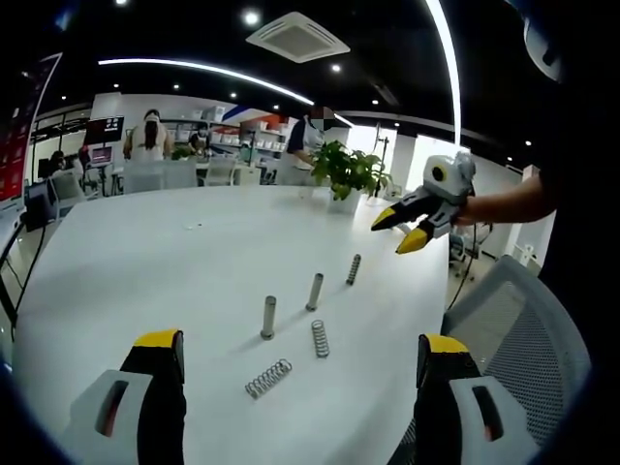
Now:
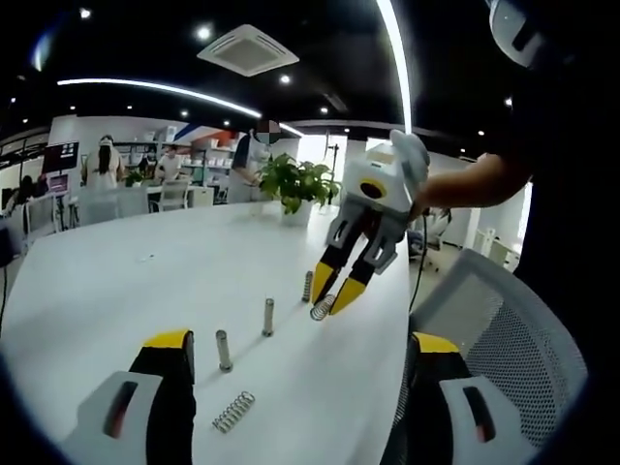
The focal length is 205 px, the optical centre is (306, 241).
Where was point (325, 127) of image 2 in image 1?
[376, 119]
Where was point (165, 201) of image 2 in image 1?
[211, 177]
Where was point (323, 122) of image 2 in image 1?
[373, 114]
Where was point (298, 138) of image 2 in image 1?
[349, 127]
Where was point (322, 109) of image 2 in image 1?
[373, 101]
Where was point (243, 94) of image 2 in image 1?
[293, 80]
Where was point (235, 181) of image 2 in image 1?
[284, 164]
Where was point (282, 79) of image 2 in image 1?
[333, 68]
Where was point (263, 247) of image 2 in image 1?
[311, 229]
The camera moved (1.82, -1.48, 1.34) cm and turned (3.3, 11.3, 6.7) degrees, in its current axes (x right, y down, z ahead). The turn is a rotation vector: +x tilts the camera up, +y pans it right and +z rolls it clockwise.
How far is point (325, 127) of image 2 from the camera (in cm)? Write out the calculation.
Match in image 1: (376, 119)
Lens distortion: too large to triangulate
Depth by eye ≈ 512.5 cm
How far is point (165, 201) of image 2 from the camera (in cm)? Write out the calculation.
Match in image 1: (211, 177)
Lens distortion: too large to triangulate
Depth by eye ≈ 239.7 cm
